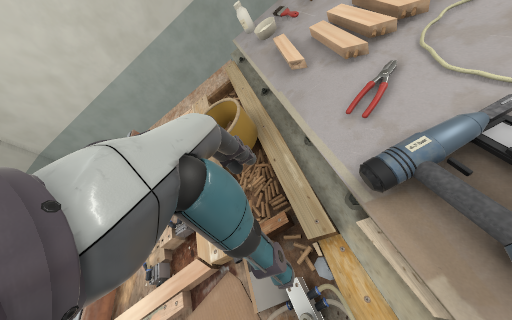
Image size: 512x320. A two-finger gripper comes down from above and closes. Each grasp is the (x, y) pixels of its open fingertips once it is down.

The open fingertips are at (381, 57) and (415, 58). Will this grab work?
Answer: No

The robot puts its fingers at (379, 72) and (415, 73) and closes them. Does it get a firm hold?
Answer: No

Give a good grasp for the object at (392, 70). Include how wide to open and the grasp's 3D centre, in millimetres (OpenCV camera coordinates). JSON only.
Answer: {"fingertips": [[354, 95], [394, 86]], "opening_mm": 83, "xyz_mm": [291, -170, 453]}

